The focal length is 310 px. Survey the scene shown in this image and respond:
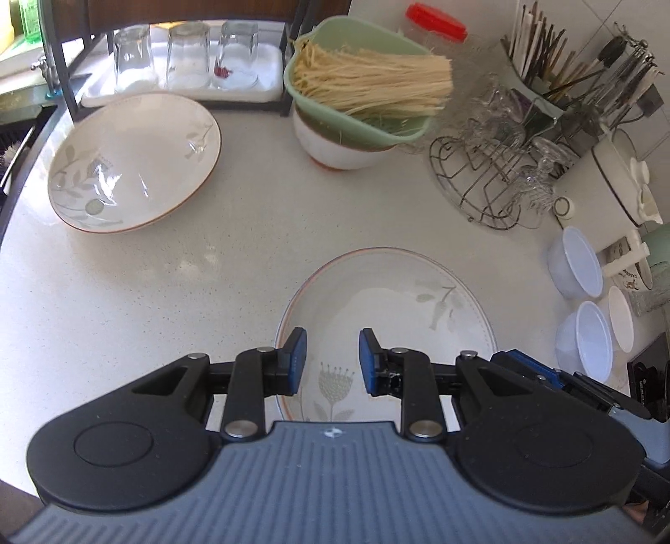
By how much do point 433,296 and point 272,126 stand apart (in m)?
0.26

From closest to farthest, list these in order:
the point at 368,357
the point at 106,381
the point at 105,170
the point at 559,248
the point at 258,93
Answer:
the point at 368,357, the point at 106,381, the point at 105,170, the point at 258,93, the point at 559,248

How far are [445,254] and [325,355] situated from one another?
0.591ft

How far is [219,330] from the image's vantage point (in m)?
0.23

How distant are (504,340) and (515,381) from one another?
0.903 feet

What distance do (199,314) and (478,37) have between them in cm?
55.2

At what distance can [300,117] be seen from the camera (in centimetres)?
26.4

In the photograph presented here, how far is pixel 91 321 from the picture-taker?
19.7 cm

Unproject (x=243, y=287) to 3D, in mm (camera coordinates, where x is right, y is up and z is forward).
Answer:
(-76, -21, 252)

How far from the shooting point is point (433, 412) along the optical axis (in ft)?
0.21

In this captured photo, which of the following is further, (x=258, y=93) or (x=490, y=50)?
(x=490, y=50)

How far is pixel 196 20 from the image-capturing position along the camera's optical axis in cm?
26.7

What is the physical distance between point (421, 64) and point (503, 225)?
26.0cm

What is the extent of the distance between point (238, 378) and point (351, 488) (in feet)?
0.16

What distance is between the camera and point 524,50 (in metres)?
0.32

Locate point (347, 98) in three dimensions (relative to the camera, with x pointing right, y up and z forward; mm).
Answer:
(11, 145, 252)

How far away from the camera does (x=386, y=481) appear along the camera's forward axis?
0.148 ft

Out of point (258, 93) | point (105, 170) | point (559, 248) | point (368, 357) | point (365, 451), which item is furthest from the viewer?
point (559, 248)

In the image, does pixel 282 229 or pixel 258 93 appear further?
pixel 258 93

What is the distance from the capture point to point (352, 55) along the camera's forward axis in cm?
26.6

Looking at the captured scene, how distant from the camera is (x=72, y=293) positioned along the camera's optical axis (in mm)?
198

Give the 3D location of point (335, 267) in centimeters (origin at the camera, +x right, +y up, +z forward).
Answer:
(0.0, -0.4, 24.4)
